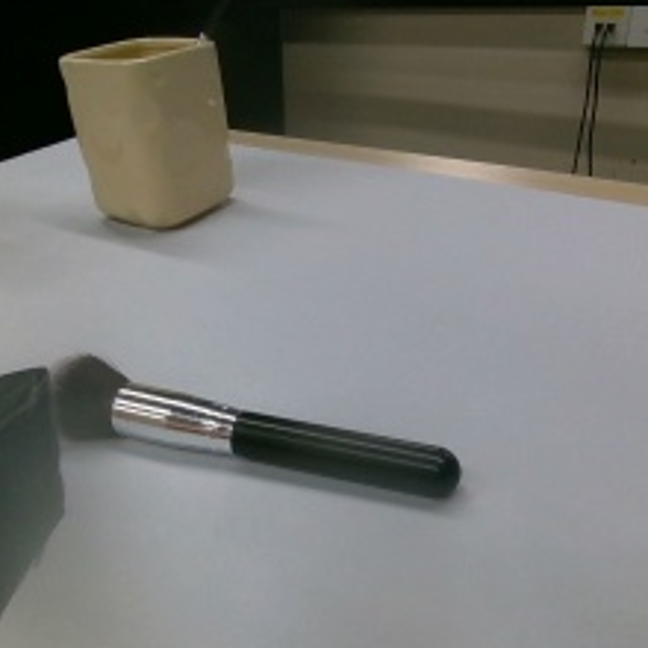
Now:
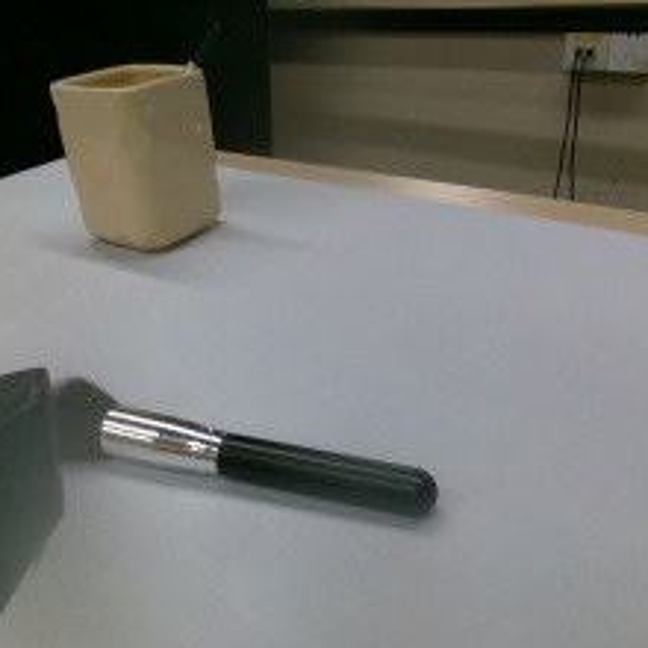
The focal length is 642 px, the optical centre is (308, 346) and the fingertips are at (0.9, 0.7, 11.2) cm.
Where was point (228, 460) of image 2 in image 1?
[244, 440]
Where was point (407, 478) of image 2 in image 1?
[430, 457]
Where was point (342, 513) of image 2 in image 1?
[362, 493]
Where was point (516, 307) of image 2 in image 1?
[537, 283]
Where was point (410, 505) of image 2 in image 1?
[433, 485]
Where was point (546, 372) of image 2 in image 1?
[567, 349]
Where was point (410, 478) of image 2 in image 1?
[433, 457]
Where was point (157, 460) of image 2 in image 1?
[171, 440]
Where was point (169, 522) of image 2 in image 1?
[182, 504]
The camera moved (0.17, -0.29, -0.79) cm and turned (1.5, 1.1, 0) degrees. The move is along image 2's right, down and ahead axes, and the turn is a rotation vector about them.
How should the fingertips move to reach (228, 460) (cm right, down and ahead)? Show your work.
In image 1: (244, 440)
Lens distortion: small
Corrected for the turn = (244, 440) rotated by (-1.5, -1.1, 0) degrees = (231, 457)
Parallax in x = 231 − 228 = 3 px, too small to triangulate
Estimated depth ≈ 23.7 cm
Right of the camera = (x − centre x) × depth / focal length = (228 − 308) × 23.7 / 642 = -3.0 cm
Down from the camera = (y − centre y) × depth / focal length = (460 − 346) × 23.7 / 642 = 4.2 cm
Offset = (right, down, depth) − fingertips = (-3.0, 4.2, 23.7) − (0.9, 0.7, 11.2) = (-3.9, 3.5, 12.5) cm
Would closing now pinch that exact spot? no
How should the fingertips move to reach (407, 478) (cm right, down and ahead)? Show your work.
In image 1: (430, 457)
Lens distortion: small, but the shift is too small to rely on once the turn is undone
Estimated depth ≈ 22.0 cm
Right of the camera = (x − centre x) × depth / focal length = (407 − 308) × 22.0 / 642 = 3.4 cm
Down from the camera = (y − centre y) × depth / focal length = (478 − 346) × 22.0 / 642 = 4.5 cm
Offset = (right, down, depth) − fingertips = (3.4, 4.5, 22.0) − (0.9, 0.7, 11.2) = (2.5, 3.8, 10.8) cm
Would closing now pinch that exact spot? no
